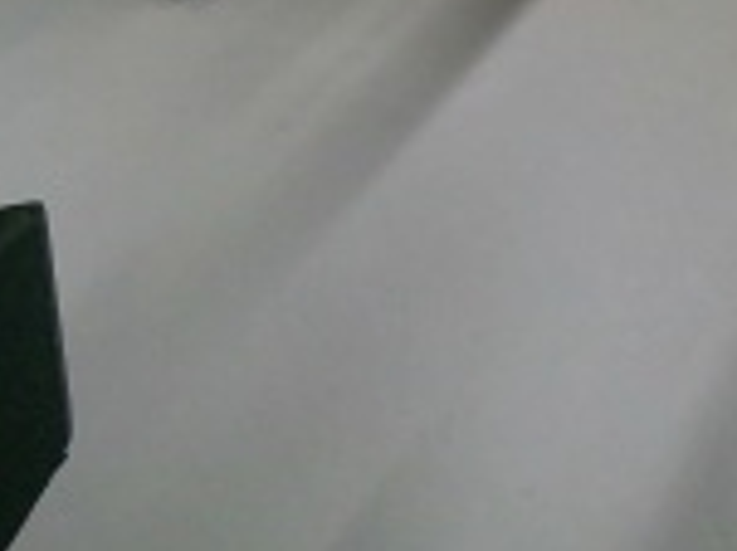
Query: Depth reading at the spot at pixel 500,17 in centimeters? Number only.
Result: 19.4
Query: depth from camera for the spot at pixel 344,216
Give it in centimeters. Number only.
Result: 16.9
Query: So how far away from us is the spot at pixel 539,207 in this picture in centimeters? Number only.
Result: 17.0
